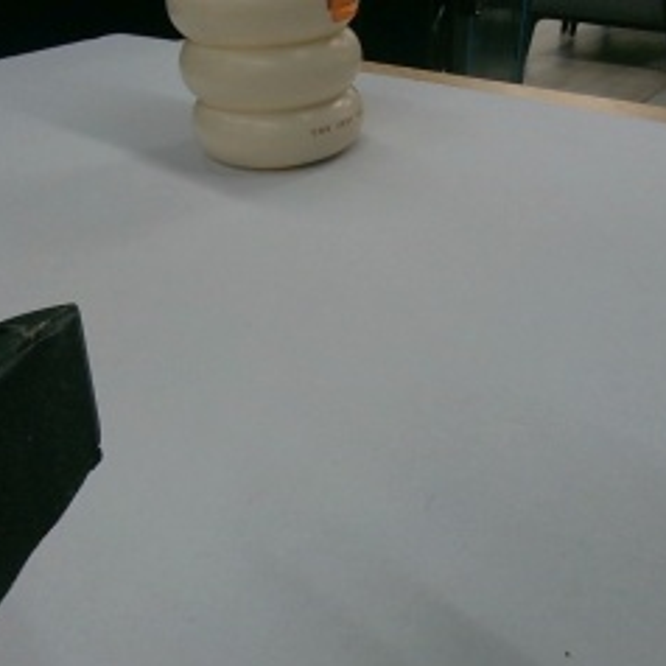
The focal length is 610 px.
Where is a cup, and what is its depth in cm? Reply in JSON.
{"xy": [272, 85], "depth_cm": 31.6}
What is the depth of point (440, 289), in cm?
24.4
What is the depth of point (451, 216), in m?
0.295
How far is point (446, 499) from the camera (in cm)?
16.3
